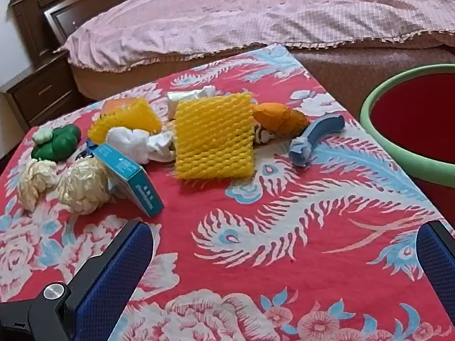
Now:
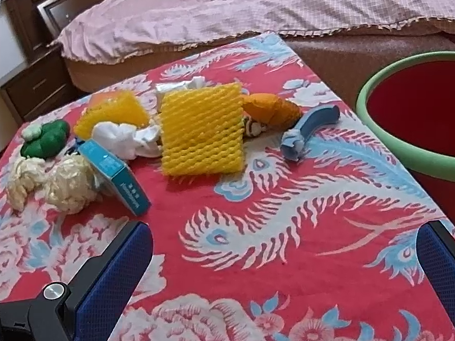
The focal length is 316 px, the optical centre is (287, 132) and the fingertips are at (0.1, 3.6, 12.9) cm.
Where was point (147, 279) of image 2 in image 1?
[161, 276]
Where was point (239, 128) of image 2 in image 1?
[250, 135]
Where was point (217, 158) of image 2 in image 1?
[228, 163]
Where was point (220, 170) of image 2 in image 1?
[231, 175]
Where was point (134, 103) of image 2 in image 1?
[147, 110]
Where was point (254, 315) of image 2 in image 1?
[264, 309]
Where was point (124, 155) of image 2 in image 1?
[138, 159]
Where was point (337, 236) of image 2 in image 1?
[342, 236]
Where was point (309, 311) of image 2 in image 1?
[316, 304]
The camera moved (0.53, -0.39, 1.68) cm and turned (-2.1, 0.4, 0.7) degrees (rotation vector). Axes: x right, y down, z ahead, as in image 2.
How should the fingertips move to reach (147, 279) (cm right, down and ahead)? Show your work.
Same point in image 1: (161, 276)
Lens distortion: too large to triangulate
Depth by eye ≈ 19.6 cm
Right of the camera ≈ -10.2 cm
Down from the camera ≈ 10.8 cm
From the fingertips = (right, down, depth) - fingertips = (-10.2, 10.8, 19.6) - (0.1, 3.6, 12.9) = (-10.3, 7.2, 6.7) cm
Is that point where the fingertips would close? no
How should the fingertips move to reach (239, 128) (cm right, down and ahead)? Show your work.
Same point in image 1: (250, 135)
Lens distortion: small
Without the rotation = (250, 135) rotated by (2.1, -0.4, -0.7) degrees = (248, 124)
Shift in x = 248 - 239 = 9 px, too small to triangulate
Depth by eye ≈ 28.0 cm
Right of the camera = (x - centre x) · depth / focal length = (239 - 287) · 28.0 / 316 = -4.3 cm
Down from the camera = (y - centre y) · depth / focal length = (128 - 132) · 28.0 / 316 = -0.4 cm
From the fingertips = (right, down, depth) - fingertips = (-4.3, -0.4, 28.0) - (0.1, 3.6, 12.9) = (-4.4, -4.0, 15.1) cm
Is that point where the fingertips would close? no
